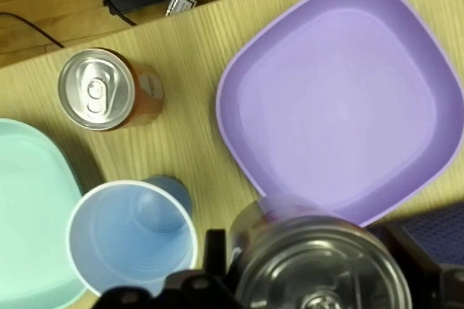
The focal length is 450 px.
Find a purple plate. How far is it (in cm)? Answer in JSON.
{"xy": [342, 105], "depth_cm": 39.6}
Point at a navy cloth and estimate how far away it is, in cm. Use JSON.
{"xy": [457, 232], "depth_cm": 38.7}
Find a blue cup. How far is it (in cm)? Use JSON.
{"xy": [131, 230], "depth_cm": 38.0}
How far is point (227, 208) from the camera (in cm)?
42.3
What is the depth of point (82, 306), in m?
0.454
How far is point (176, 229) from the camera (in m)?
0.393
